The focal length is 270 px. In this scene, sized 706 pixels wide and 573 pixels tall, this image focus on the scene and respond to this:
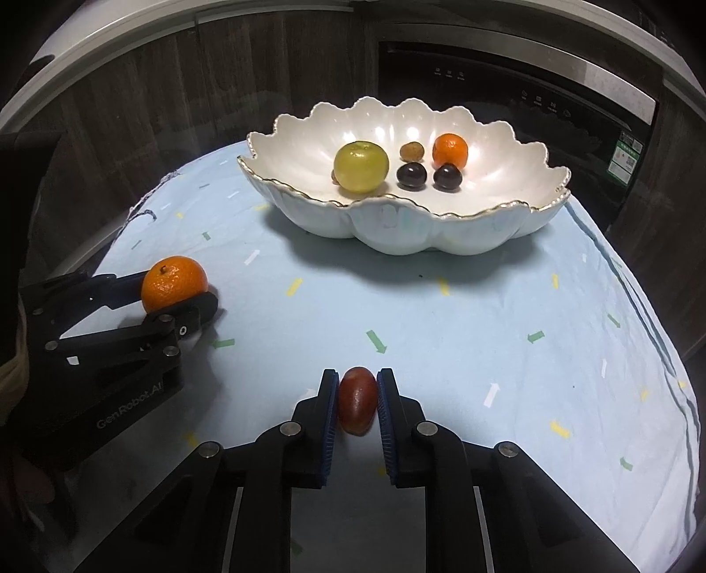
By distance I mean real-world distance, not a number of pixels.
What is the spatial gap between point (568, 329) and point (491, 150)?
0.213 meters

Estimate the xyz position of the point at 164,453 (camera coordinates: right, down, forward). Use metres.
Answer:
(-0.103, 0.081, 0.105)

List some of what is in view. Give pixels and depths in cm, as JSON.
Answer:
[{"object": "green fruit", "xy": [361, 166], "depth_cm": 19.9}, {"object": "small red fruit", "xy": [358, 400], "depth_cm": 11.0}]

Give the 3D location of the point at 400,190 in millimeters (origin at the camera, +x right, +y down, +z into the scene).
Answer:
(43, -107, 235)

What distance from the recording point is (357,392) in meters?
0.112

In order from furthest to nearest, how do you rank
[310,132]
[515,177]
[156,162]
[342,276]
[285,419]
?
[156,162] → [310,132] → [515,177] → [342,276] → [285,419]

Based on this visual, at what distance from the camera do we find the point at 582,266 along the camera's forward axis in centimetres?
17.7

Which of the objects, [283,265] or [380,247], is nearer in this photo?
[380,247]

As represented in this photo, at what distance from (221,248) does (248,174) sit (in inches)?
2.76

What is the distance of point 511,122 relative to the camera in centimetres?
34.9

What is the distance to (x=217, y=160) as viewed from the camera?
0.328m

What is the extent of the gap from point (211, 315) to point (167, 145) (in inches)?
17.83

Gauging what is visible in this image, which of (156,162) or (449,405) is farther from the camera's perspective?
(156,162)

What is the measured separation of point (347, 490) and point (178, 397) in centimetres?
10.5

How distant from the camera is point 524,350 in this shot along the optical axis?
0.139m

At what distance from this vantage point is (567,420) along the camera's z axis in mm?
107

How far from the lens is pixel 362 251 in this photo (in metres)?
0.193

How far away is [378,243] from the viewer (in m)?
0.150
